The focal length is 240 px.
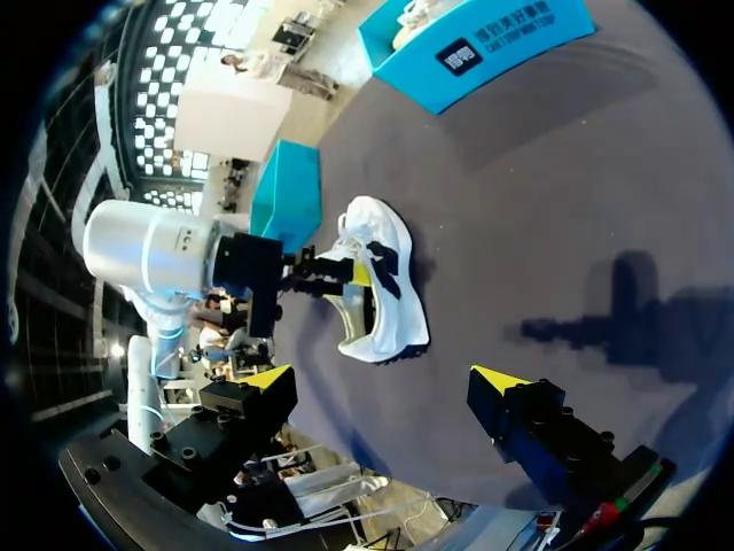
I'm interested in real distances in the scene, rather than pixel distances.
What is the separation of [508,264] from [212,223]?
0.340 meters

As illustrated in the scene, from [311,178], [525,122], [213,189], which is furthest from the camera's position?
[213,189]

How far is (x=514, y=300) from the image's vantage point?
255 mm

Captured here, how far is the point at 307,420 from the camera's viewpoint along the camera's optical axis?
714 mm

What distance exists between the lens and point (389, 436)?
404 millimetres

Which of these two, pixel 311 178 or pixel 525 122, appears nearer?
pixel 525 122

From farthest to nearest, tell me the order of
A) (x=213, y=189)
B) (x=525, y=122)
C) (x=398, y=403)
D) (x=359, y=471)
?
(x=213, y=189) > (x=359, y=471) > (x=398, y=403) > (x=525, y=122)

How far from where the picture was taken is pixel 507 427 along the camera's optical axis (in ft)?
0.221

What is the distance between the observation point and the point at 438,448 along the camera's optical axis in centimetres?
31.8

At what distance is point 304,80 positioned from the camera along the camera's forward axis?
219.2 cm

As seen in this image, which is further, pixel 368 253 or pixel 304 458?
pixel 304 458

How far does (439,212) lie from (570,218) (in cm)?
19.0

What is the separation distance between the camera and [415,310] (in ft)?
1.168

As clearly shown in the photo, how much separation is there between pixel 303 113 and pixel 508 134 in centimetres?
446.3

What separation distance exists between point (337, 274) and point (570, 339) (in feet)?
0.929

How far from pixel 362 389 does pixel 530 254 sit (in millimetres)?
407

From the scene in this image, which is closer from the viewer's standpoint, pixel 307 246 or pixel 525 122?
pixel 525 122

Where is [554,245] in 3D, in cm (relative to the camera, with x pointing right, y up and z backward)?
(19.0, 4.1, -21.6)

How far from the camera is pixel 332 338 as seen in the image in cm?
56.9

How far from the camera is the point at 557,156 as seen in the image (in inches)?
7.91

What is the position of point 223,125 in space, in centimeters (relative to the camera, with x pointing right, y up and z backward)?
(-365.4, 357.3, -372.4)

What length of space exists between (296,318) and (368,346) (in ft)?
1.703

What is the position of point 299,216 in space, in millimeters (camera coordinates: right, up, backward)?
(-217, 172, -587)
